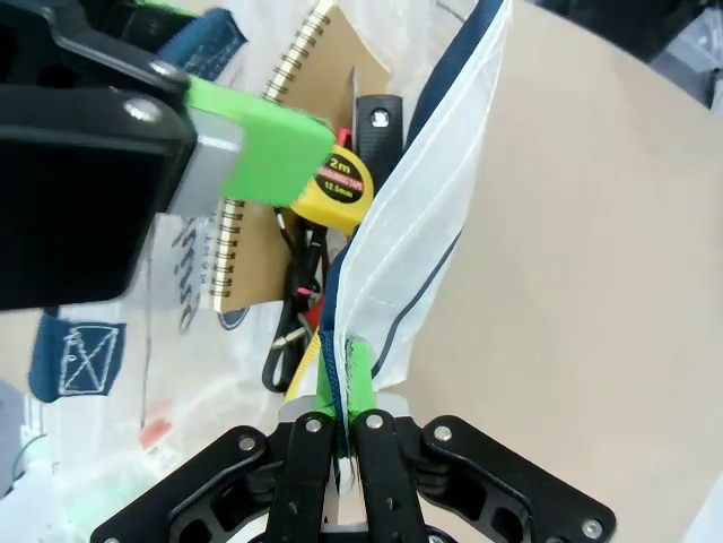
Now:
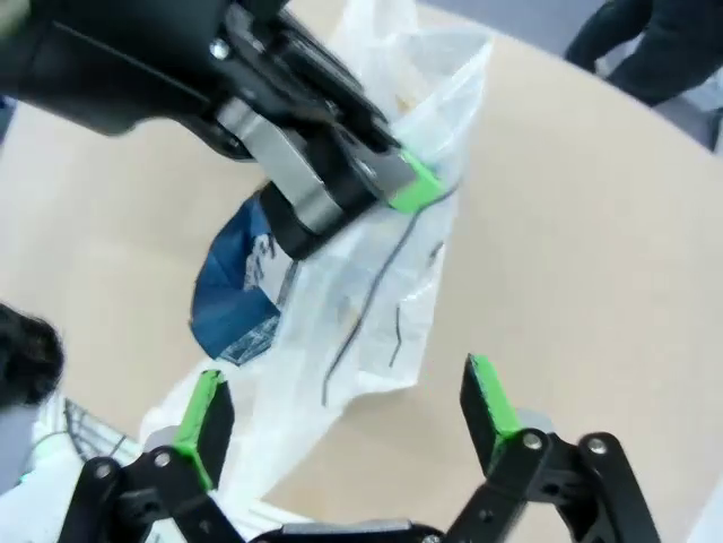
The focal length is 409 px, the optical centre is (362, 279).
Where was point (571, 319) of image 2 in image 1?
[575, 303]
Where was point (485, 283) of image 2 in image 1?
[481, 266]
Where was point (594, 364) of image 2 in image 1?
[601, 351]
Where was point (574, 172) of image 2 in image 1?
[577, 140]
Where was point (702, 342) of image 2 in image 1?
[712, 323]
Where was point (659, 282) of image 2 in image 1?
[669, 260]
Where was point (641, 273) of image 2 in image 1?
[650, 250]
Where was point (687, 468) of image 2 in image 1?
[694, 454]
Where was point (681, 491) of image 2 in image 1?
[688, 477]
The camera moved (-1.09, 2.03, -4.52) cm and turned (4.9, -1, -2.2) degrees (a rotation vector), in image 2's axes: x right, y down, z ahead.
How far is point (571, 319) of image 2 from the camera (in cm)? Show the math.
Match in image 1: (575, 303)
Lens distortion: too large to triangulate
Estimated depth ~ 41.4 cm
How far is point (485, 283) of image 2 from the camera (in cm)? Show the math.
Match in image 1: (481, 266)
Lens distortion: small
Corrected for the turn = (481, 266) rotated by (-4.9, 1, 2.2) degrees = (489, 306)
Disparity in y = 306 - 283 = 23 px
Pixels from centre = 306 - 279 = 27 px
Depth = (focal length * move down - pixels from centre * move ahead) / disparity = (409 * 2.03 - 27 * (-4.52)) / 23 = (830.27 - (-122.04)) / 23 = 952.31 / 23 = 41.4 cm
